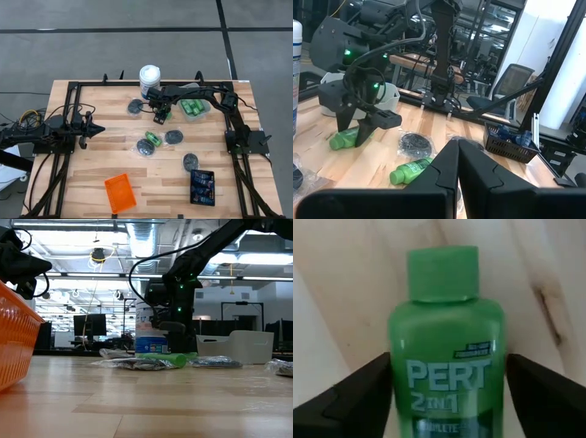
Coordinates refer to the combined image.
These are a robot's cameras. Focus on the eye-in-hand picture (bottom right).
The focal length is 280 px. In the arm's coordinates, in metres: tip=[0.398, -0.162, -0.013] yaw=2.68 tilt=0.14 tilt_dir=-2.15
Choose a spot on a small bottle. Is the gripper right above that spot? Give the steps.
Small bottle: pixel (445, 367)
Where the gripper would land: (451, 365)
Error right in the image: about -0.005 m
Error up in the image: about 0.010 m
Image right, in the arm's axes = (cos(yaw), sin(yaw)) = (cos(2.68), sin(2.68)) = (-0.895, 0.445)
Image up, in the arm's axes = (-sin(yaw), cos(yaw)) = (-0.445, -0.895)
Move = error right * image right + error up * image up = -0.005 * (-0.895, 0.445) + 0.010 * (-0.445, -0.895) = (0.000, -0.011) m
New position = tip + move = (0.398, -0.162) + (0.000, -0.011) = (0.398, -0.173) m
Distance to move = sqrt(0.000^2 + (-0.011)^2) = 0.011 m
Lined up (within 0.02 m)? 0.011 < 0.02, so yes
